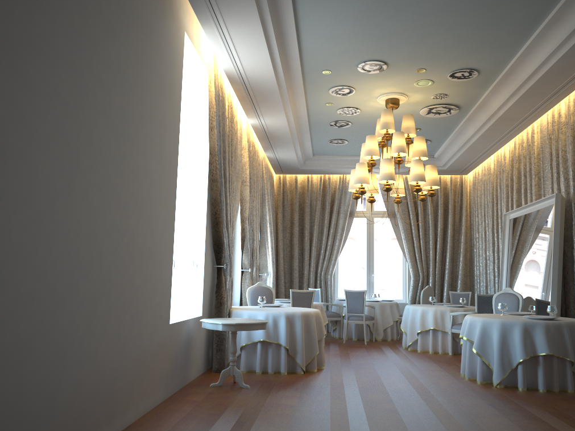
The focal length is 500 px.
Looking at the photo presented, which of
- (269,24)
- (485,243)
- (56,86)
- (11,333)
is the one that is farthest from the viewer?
(485,243)

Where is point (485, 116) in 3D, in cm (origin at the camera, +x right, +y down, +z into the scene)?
(347, -173, 883)

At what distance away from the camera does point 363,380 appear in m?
6.49

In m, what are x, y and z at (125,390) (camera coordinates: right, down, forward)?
(-1.35, 1.46, 4.20)

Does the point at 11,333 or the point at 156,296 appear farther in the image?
the point at 156,296

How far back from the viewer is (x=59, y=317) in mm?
3154

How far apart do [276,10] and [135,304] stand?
138 inches

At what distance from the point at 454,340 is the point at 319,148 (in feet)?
16.8

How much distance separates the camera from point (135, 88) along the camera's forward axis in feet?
14.2

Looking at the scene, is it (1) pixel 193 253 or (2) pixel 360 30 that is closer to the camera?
(2) pixel 360 30

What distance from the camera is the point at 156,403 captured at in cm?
496

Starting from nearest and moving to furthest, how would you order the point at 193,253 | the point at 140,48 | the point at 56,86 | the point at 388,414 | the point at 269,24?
the point at 56,86
the point at 140,48
the point at 388,414
the point at 269,24
the point at 193,253

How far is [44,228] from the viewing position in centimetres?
297

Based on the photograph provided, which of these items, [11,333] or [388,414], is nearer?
[11,333]

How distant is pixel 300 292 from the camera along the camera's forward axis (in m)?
8.92

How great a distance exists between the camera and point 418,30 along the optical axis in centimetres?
616

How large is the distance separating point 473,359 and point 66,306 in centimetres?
542

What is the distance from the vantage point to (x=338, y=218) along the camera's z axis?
514 inches

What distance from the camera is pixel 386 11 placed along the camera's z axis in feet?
18.8

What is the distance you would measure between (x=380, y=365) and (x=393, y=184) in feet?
9.40

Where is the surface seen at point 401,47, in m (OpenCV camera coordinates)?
(1.50, -2.20, 6.61)

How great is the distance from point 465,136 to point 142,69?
7.44 meters

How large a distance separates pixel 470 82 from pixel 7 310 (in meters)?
7.07
